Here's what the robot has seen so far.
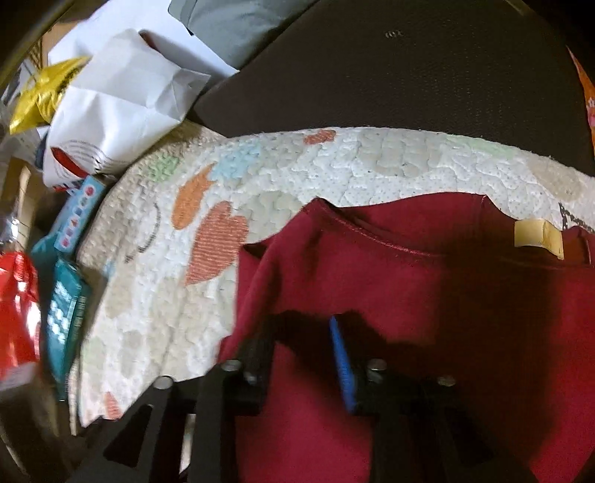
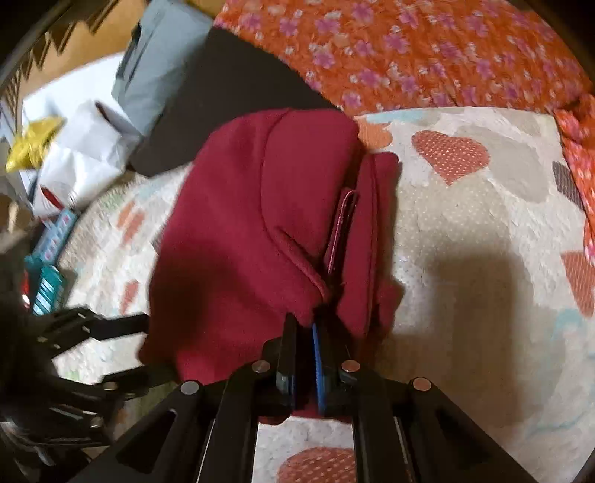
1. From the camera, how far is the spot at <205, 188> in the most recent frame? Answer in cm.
17.8
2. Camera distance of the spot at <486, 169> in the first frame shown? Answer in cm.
12.6
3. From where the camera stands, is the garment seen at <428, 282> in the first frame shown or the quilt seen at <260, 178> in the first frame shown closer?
garment
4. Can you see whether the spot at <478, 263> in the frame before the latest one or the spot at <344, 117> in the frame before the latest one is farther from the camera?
spot at <344, 117> in the frame before the latest one
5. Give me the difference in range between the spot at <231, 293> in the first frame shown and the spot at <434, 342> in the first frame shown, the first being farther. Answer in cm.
9.8
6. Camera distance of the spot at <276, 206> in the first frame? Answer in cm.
20.4
